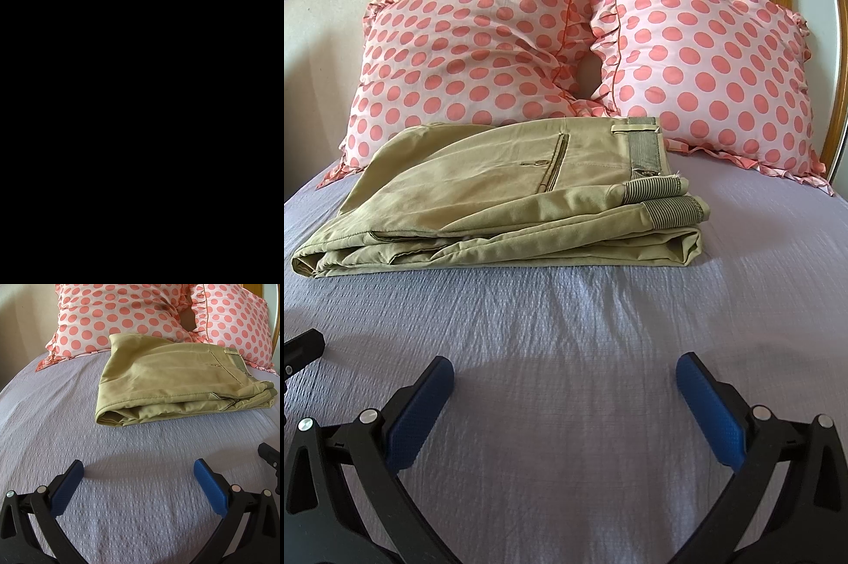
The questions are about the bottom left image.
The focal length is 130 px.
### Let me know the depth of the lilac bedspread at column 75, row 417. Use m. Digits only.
0.147

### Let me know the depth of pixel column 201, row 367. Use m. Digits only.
0.193

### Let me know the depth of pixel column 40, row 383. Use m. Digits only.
0.218

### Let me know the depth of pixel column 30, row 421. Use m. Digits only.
0.143

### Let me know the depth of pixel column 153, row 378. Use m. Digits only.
0.159

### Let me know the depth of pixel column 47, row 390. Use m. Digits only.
0.196

